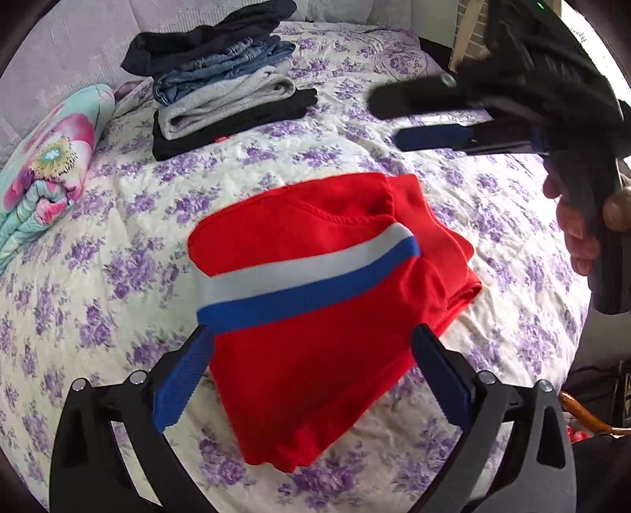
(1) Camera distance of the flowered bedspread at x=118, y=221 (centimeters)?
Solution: It's 22.2 cm away.
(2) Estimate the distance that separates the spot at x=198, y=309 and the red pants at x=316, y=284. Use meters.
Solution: My estimate is 0.080 m.
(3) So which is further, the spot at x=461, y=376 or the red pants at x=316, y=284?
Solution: My answer is the red pants at x=316, y=284.
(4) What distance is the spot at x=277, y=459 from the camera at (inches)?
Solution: Depth: 4.4 in.
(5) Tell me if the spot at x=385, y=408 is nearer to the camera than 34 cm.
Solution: Yes
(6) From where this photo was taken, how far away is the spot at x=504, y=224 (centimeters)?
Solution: Maybe 25.2 cm.
